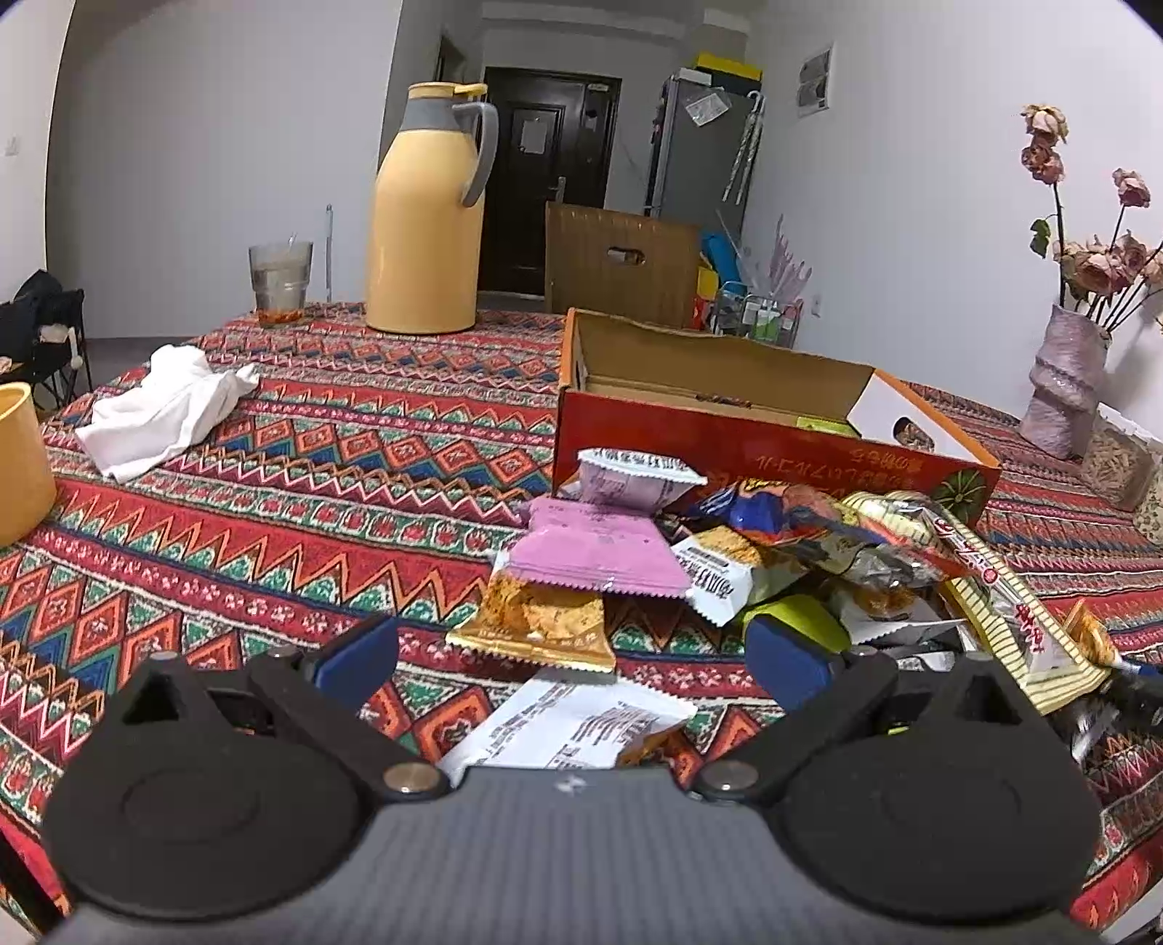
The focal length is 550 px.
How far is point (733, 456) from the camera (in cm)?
30.0
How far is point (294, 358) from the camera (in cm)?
49.2
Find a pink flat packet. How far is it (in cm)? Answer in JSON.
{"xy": [597, 546], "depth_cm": 22.4}
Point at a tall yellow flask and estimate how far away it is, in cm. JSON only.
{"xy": [426, 218], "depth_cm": 53.3}
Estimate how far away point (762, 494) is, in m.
0.24
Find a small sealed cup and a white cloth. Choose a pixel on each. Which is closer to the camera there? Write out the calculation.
Small sealed cup: at (633, 476), depth ≈ 25.0 cm
White cloth: at (168, 407), depth ≈ 30.0 cm
Depths: 25.0 < 30.0
Closer to the camera: small sealed cup
